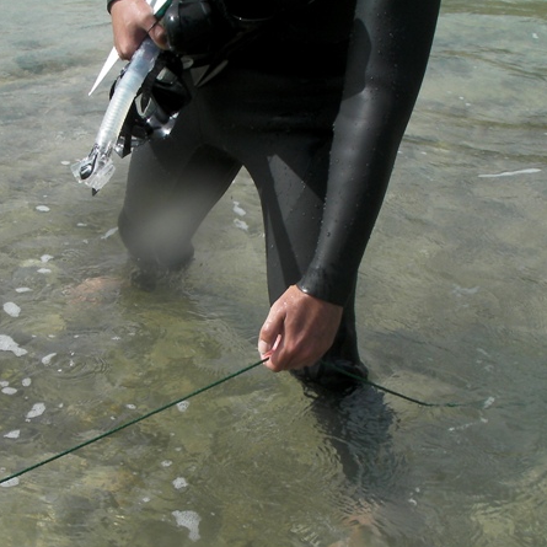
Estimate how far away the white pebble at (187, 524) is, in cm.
254.1
